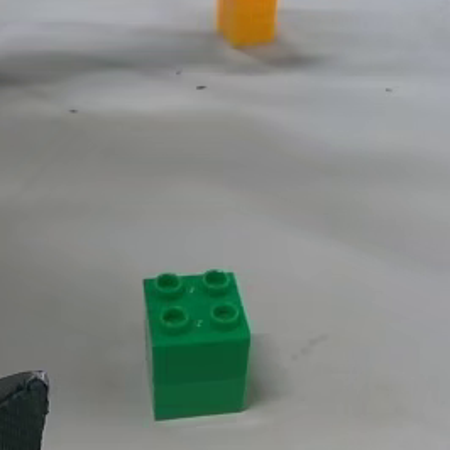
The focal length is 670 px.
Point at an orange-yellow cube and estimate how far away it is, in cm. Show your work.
Location: (246, 4)
Endpoints: (217, 5), (276, 5)
Apparent span = 276 - 217 = 59 px
Actual span: about 3.7 cm
Distance from the camera = focal length * actual span / apparent span = 670 * 3.7 / 59 = 42.0 cm
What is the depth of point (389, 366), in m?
0.236
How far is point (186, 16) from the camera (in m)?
0.455
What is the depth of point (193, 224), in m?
0.287
